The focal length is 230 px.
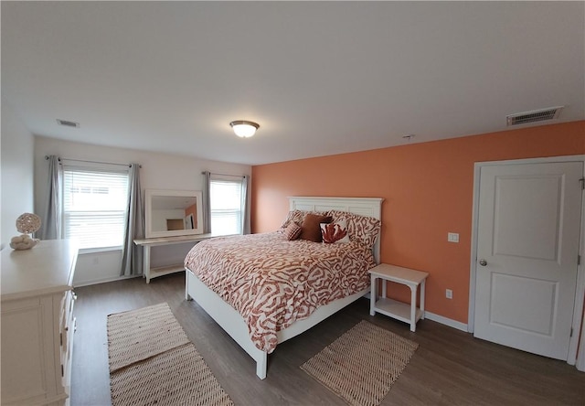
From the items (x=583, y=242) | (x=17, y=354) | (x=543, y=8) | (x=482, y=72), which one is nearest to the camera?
(x=543, y=8)

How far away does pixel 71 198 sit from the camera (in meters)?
3.70

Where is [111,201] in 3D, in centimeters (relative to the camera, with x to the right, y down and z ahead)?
(-324, -2, 405)

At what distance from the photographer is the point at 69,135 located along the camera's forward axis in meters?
3.25

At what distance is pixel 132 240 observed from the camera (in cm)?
414

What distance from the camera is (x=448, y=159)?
2.90m

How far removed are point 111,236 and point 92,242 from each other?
0.27 m

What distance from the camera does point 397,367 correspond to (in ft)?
7.00

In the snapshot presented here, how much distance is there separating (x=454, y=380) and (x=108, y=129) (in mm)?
4630

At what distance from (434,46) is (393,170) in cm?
236

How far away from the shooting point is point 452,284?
2.86 meters

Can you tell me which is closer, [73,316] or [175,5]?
[175,5]

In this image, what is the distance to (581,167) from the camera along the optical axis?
2150 mm

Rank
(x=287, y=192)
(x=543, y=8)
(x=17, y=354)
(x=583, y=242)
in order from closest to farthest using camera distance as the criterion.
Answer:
(x=543, y=8), (x=17, y=354), (x=583, y=242), (x=287, y=192)

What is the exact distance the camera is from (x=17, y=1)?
0.96m

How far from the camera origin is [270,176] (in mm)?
5531

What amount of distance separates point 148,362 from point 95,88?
2.43 metres

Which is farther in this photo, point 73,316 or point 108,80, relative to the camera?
point 73,316

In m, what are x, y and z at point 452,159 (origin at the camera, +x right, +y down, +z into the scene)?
(2.04, -0.55, 2.87)

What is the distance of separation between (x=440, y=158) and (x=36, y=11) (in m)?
3.67

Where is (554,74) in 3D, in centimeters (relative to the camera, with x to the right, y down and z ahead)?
(166, -81, 143)

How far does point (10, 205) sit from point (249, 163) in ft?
12.7

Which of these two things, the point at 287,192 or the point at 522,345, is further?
the point at 287,192
